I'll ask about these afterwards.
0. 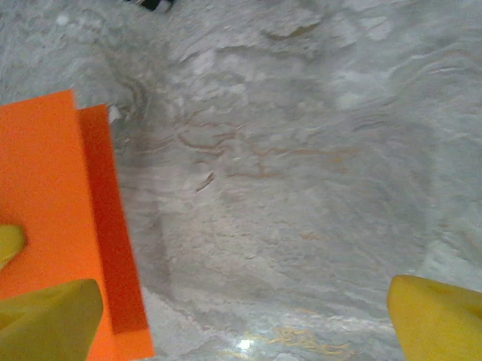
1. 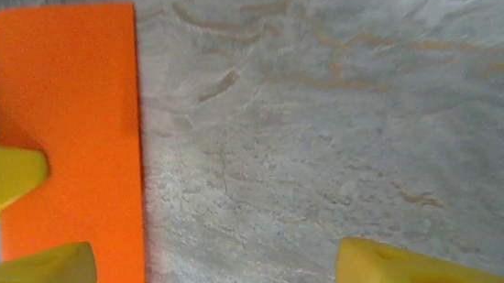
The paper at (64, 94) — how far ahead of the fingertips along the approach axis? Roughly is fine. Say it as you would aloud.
one hundred ten millimetres
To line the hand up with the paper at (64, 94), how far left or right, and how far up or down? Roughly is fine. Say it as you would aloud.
eighty millimetres to the left, four millimetres up
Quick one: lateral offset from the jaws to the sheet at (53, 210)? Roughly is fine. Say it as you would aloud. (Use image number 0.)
one hundred nineteen millimetres to the left
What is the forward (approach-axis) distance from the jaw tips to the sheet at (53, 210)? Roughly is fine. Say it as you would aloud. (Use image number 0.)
eighty-nine millimetres
